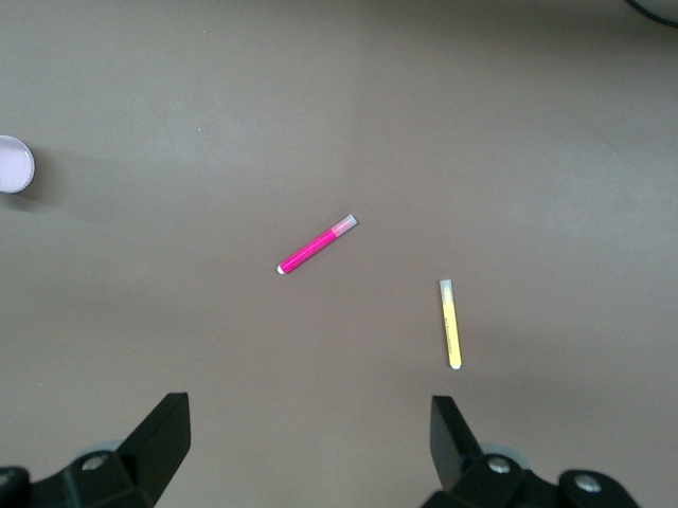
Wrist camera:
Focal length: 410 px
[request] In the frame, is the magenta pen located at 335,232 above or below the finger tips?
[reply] Above.
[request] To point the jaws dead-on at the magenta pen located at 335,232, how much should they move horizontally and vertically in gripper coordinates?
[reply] Right: 0.6 centimetres, up: 4.3 centimetres.
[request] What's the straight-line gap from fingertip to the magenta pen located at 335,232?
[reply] 43.8 centimetres.
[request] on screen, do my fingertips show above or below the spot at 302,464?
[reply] Above.
